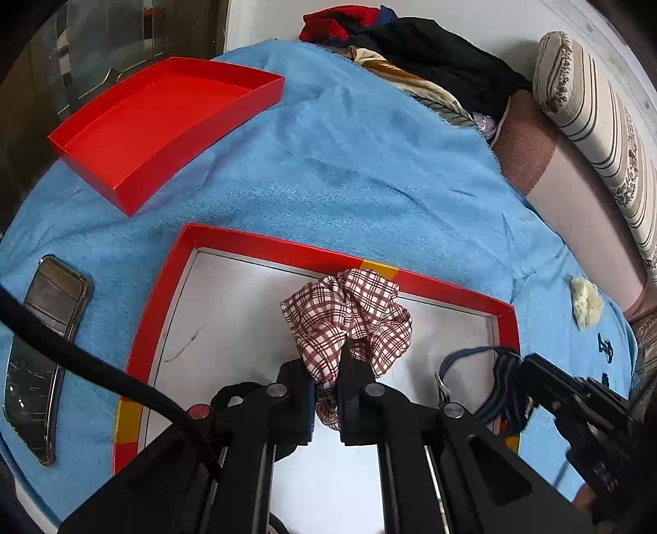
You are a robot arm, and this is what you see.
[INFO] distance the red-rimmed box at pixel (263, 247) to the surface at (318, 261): 3.6 cm
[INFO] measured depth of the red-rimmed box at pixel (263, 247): 15.1 cm
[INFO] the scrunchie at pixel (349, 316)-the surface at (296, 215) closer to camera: the scrunchie at pixel (349, 316)
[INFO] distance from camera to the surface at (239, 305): 14.6 cm
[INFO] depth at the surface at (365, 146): 25.2 cm
